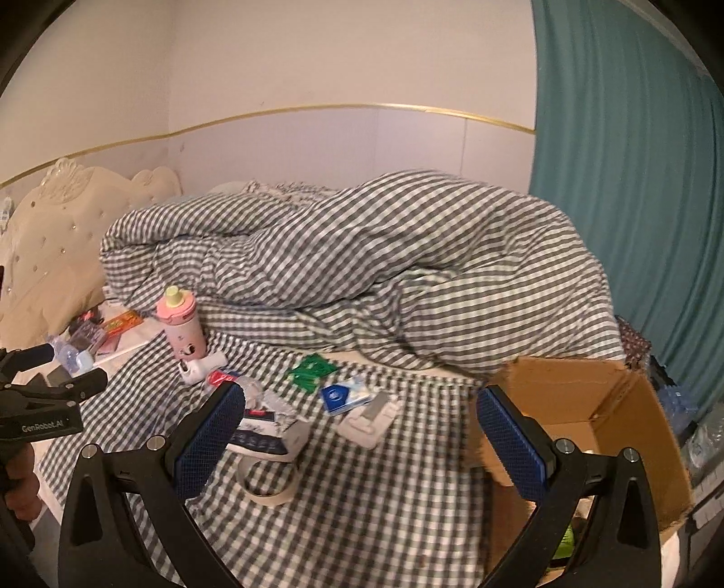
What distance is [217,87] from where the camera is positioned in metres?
1.050

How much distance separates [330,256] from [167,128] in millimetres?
1768

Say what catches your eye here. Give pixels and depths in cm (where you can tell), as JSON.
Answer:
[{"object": "pink bottle", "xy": [181, 324], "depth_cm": 44.4}, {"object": "tape roll", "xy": [267, 482], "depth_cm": 30.4}, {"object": "green packet", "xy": [312, 369], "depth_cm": 48.4}, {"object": "teal curtain", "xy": [634, 181]}, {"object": "white flat holder", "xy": [369, 419], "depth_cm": 39.4}, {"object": "cardboard box", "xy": [588, 407], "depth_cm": 33.0}]

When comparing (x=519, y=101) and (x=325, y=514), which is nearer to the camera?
(x=325, y=514)

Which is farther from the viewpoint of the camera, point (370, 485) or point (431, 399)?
point (431, 399)

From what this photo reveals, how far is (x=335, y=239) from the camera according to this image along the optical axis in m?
0.428

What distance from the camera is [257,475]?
12.27 inches

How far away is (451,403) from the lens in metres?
0.437

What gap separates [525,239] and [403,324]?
290mm

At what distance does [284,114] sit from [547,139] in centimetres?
126.5

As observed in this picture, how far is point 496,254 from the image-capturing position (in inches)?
18.05

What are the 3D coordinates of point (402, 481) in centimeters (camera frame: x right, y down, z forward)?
(5.5, 23.9, 31.7)

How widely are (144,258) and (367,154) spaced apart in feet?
3.274

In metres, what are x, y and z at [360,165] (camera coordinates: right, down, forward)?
(-0.006, -0.631, 1.171)

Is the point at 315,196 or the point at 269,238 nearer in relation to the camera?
the point at 269,238

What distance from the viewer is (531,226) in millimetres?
467

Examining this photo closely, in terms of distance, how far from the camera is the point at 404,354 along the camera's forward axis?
0.509 metres

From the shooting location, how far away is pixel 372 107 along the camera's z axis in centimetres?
102.1
